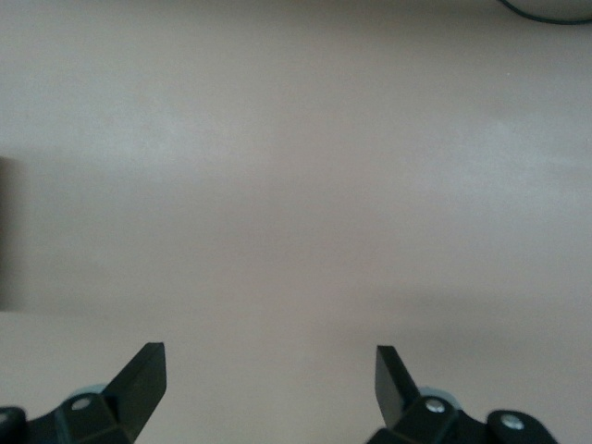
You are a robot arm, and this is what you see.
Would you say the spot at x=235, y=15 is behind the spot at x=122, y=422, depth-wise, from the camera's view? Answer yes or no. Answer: yes
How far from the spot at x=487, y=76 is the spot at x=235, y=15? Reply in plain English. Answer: Straight line: 41.0 centimetres.
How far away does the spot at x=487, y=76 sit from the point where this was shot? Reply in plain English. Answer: 56.6 centimetres from the camera.
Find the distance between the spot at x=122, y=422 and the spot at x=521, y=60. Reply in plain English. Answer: Looks like 69.0 centimetres.
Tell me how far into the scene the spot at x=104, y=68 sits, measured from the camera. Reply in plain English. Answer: 56.2 centimetres, roughly.
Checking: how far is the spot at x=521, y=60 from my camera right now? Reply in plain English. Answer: Somewhere near 56.4 centimetres.
